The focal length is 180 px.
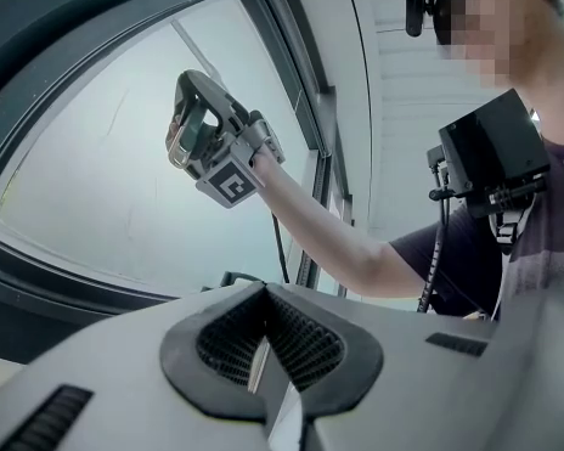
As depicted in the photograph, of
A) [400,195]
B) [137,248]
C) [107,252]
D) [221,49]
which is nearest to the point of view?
[107,252]

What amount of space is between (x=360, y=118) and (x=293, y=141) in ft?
3.665

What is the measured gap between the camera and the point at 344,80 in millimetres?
1100

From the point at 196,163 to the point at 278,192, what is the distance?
0.116 meters

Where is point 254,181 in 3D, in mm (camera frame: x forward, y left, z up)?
(201, 31, 49)

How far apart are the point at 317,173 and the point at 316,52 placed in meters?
0.916

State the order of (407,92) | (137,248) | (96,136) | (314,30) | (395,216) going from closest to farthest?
(96,136) → (137,248) → (314,30) → (407,92) → (395,216)

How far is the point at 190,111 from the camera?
0.612 ft

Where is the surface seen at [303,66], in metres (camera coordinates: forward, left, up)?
(0.489, -0.087, 0.541)

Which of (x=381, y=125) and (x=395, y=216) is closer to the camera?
(x=381, y=125)

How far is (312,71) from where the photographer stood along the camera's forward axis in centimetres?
104.9

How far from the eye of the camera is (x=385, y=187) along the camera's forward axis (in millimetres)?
2640

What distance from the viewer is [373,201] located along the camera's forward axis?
281.2 centimetres

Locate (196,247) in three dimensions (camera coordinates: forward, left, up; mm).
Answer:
(325, 159, -45)

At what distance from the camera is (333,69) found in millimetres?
1027

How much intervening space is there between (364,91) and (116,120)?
1616 millimetres

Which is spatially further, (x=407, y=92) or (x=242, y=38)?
(x=407, y=92)

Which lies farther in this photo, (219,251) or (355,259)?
(219,251)

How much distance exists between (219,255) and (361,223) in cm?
361.4

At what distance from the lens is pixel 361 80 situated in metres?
1.077

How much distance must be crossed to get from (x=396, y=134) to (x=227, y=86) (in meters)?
2.086

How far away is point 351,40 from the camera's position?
80.5 cm

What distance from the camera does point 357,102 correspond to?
4.148 ft
